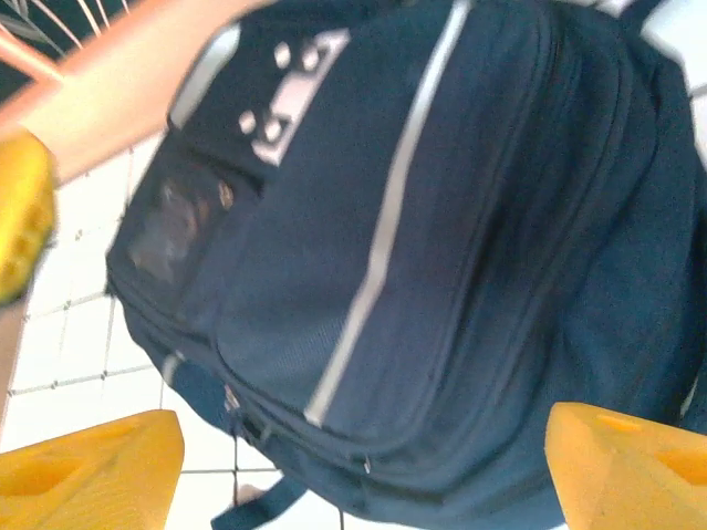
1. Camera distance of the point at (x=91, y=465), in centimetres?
6.7 centimetres
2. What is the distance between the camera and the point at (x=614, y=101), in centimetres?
19.0 centimetres
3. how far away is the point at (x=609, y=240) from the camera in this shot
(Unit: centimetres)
19.1 centimetres
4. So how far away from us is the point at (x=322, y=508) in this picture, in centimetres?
30.5 centimetres
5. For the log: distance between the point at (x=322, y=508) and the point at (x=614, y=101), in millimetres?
302 millimetres
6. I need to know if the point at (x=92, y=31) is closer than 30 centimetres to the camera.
no
